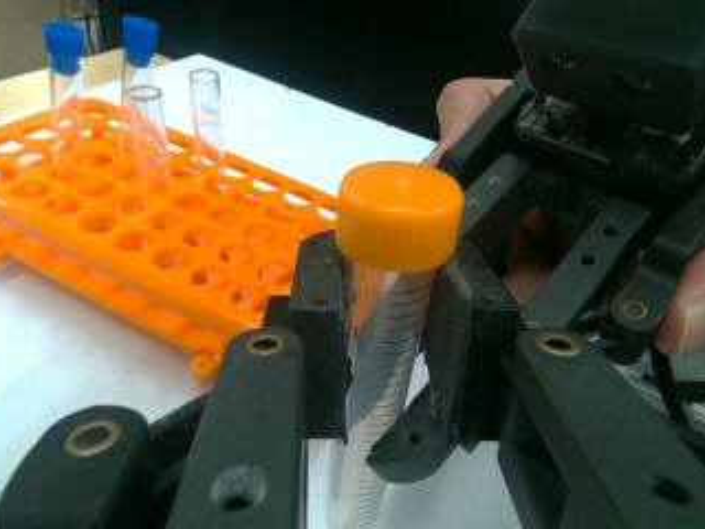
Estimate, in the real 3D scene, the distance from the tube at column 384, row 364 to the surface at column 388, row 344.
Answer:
0.2 inches.
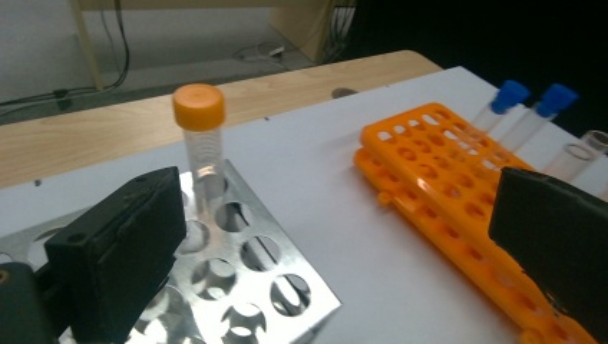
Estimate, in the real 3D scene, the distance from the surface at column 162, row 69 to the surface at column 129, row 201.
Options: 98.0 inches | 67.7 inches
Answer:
67.7 inches
